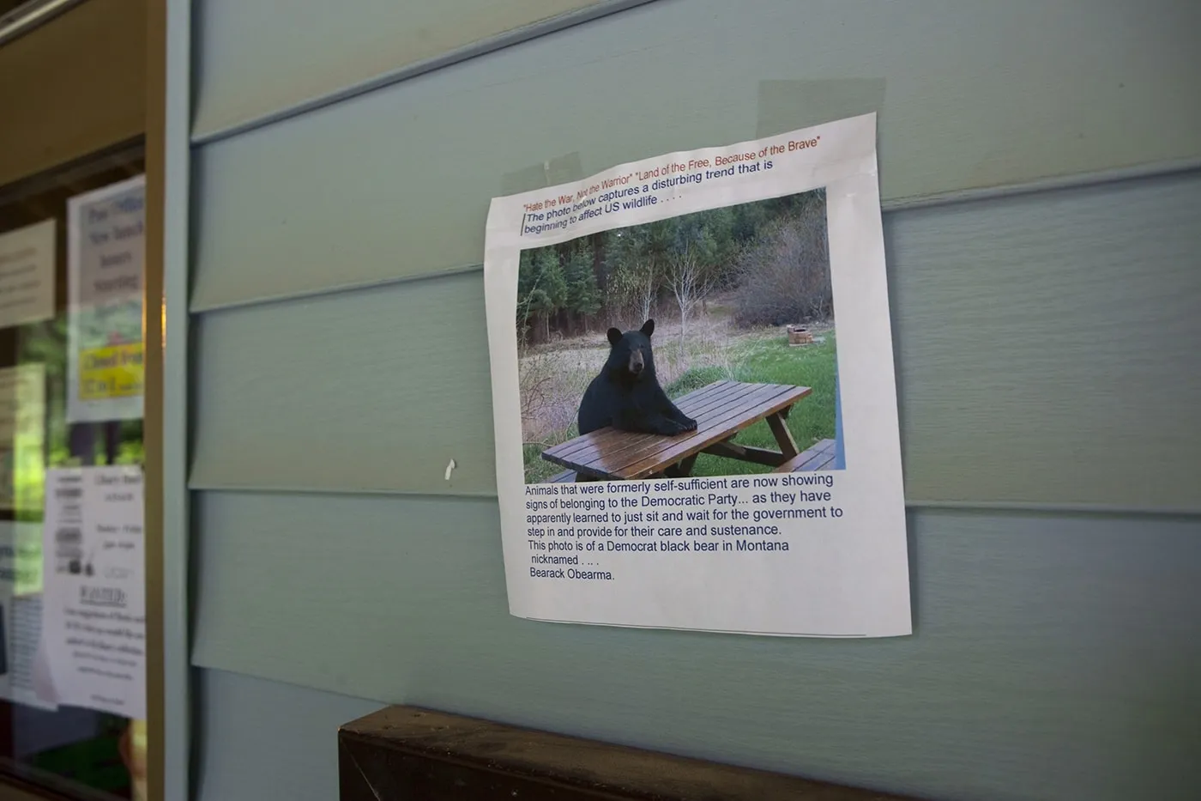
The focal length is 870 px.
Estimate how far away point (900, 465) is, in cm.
43.7
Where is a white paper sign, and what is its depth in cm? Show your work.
Location: (700, 392)
Endpoints: (693, 154), (711, 630)
Size in pixels = √((711 - 693)² + (630 - 154)²) = 476 px
Actual size ≈ 26.5 cm
Depth = focal length · actual size / size in pixels = 870 · 26.5 / 476 = 48.4 cm
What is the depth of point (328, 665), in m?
0.62
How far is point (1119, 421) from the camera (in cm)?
40.4
